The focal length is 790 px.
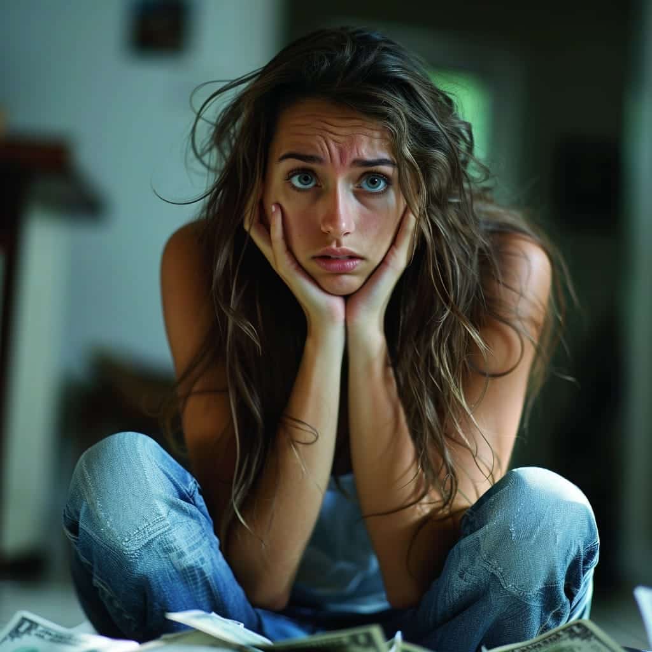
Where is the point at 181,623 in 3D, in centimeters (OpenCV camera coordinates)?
(-15, 32, 84)

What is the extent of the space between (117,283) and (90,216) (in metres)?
0.34

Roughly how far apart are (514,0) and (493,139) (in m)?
0.63

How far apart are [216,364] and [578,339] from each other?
2498mm

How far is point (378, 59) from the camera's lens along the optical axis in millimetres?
912

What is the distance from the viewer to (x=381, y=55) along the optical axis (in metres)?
0.92

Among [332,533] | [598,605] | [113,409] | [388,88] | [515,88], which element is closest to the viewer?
[388,88]

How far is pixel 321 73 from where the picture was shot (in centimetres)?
92

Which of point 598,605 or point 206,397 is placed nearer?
point 206,397

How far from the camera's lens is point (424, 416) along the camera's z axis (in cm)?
96

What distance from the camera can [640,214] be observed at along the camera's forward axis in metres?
2.64

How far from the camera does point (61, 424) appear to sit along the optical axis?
285 centimetres

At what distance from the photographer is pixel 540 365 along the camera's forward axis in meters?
1.16

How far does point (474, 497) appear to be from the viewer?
3.17 ft

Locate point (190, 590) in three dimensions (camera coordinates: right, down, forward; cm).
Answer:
(-15, 28, 84)

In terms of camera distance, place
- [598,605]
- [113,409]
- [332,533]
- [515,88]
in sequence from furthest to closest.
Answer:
[515,88]
[113,409]
[598,605]
[332,533]

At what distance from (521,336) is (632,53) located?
2138mm

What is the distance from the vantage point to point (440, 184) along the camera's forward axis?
37.5 inches

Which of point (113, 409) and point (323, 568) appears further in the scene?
point (113, 409)

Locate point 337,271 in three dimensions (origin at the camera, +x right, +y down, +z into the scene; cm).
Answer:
(1, -7, 94)

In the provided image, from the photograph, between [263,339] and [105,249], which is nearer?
[263,339]

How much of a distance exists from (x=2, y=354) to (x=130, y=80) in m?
1.45

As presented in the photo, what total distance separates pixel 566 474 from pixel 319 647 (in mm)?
2676
